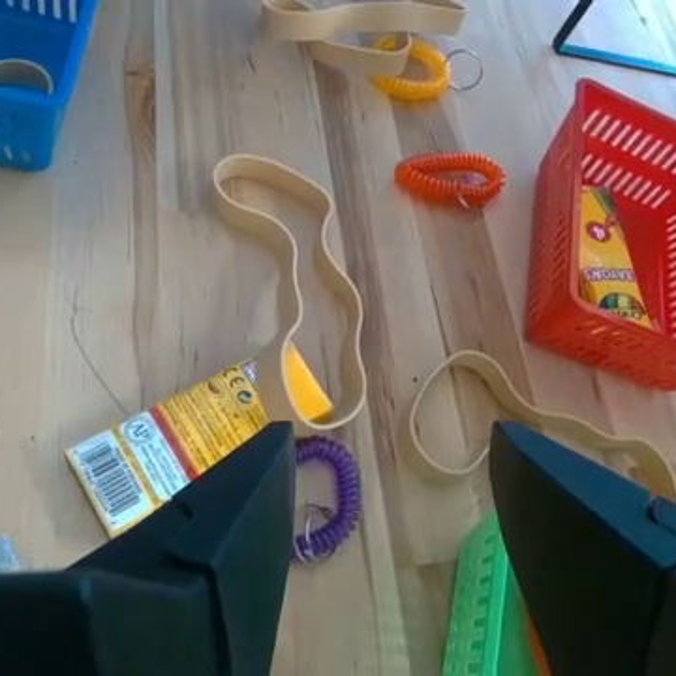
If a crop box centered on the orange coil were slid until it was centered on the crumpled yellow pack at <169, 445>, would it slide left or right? Left
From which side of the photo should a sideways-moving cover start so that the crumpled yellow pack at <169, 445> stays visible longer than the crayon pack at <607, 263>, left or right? Right
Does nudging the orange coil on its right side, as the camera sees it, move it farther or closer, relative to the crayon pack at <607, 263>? Farther
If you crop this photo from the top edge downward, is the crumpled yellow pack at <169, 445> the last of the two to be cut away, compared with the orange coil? Yes
